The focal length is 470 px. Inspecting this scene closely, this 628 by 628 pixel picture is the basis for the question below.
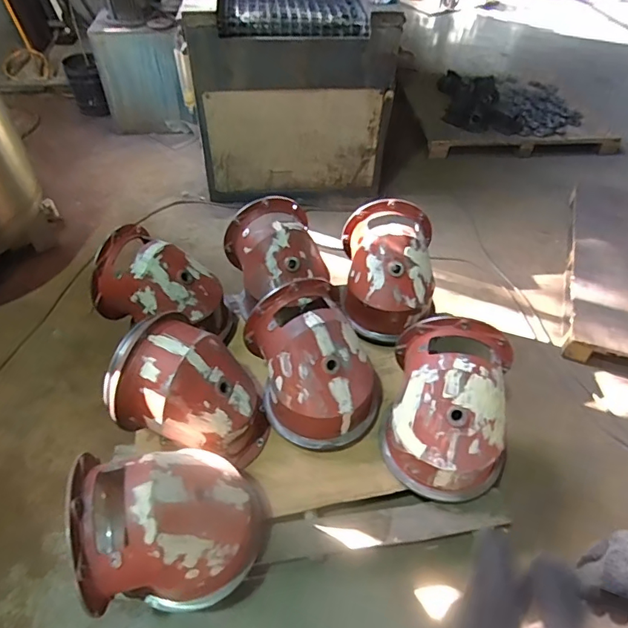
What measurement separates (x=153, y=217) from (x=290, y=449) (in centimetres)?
145.8

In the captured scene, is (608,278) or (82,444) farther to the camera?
(608,278)

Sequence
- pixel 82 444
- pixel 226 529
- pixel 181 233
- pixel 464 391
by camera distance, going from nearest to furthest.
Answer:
pixel 226 529, pixel 464 391, pixel 82 444, pixel 181 233

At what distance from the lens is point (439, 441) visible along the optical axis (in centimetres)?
123.5

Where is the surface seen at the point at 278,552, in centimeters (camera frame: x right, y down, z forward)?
(-9.8, 65.0, 128.5)

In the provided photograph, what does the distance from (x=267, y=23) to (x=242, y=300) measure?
117.2 centimetres

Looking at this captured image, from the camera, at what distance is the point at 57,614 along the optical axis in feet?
4.098

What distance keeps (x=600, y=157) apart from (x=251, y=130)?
177.3 cm

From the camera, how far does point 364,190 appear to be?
2.470 metres

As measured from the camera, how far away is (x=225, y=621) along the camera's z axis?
4.149ft

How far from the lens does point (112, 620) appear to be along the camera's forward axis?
1245mm

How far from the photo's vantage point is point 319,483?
1.423m

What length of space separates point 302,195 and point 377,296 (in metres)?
1.056

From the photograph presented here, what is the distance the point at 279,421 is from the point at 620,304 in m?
1.347

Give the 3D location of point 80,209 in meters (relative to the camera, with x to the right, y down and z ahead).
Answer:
(-1.197, -0.534, 2.414)

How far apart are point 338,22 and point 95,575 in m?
2.096

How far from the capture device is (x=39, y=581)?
4.268ft

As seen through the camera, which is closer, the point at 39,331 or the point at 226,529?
the point at 226,529

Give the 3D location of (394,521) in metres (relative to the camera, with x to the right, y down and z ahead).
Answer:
(0.231, 0.595, 1.350)

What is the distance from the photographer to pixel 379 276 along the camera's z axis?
1580mm

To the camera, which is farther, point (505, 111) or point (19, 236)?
point (505, 111)

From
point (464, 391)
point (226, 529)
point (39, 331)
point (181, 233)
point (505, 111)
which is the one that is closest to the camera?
point (226, 529)

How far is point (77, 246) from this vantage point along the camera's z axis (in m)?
2.287
